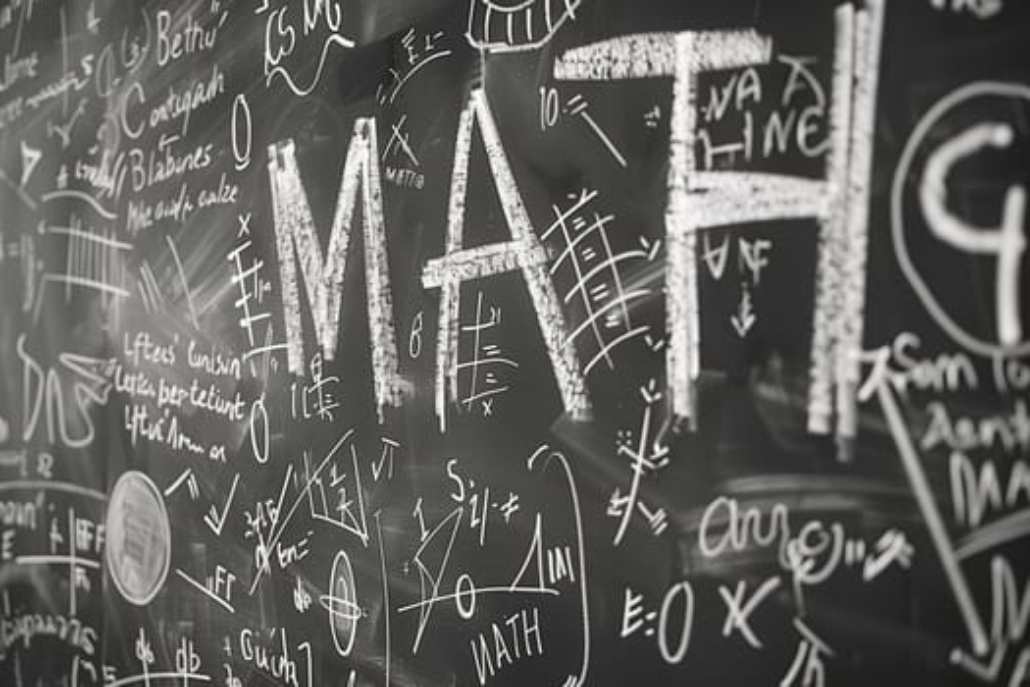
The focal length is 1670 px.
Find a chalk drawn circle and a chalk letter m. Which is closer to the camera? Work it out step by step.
Chalk drawn circle: pixel (138, 538), depth ≈ 164.9 cm
Chalk letter m: pixel (336, 256), depth ≈ 137.6 cm
Compare the depths: 137.6 < 164.9
Closer to the camera: chalk letter m
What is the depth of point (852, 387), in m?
1.014
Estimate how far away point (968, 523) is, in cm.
97.0
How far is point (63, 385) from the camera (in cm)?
179.1
